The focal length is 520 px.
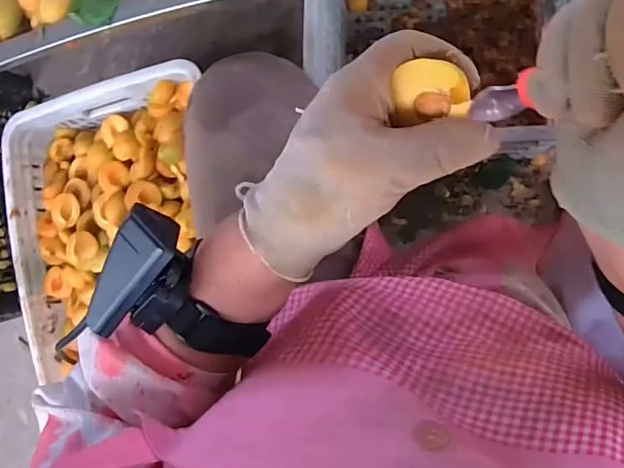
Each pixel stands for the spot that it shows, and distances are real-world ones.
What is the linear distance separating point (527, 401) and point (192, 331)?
0.583 feet

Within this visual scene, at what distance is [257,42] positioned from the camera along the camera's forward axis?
81.2 cm

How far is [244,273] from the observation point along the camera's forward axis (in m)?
0.261

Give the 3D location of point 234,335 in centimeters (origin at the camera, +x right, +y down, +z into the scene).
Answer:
(-4.3, 5.5, 28.0)

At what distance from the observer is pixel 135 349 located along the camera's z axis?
287 millimetres

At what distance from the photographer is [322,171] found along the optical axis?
0.237 meters

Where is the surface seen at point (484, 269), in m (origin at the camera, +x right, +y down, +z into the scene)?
(0.152, 0.033, 0.445)

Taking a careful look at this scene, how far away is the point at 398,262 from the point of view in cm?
48.8

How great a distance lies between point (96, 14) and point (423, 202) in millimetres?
566

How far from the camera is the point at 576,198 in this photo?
0.547 ft

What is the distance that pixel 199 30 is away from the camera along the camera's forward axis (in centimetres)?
84.0

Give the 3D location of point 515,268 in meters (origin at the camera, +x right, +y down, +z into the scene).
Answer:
(0.179, 0.032, 0.436)

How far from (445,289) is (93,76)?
90.4 centimetres

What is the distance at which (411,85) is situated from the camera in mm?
245

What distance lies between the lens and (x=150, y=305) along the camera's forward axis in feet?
0.838
